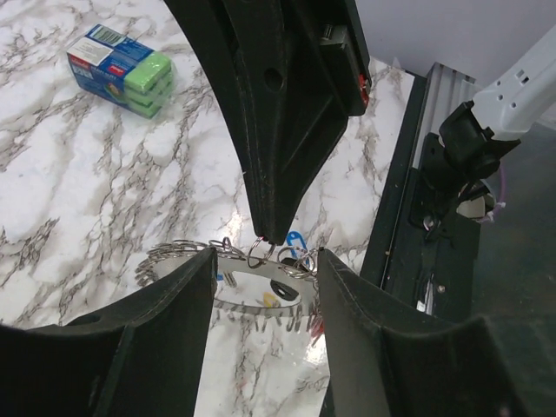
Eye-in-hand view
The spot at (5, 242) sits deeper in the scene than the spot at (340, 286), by 290 mm.
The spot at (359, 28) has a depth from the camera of 155 mm.
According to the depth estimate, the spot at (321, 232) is 475 mm from the camera.
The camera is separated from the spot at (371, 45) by 723 mm.
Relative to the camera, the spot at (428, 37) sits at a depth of 667 mm.
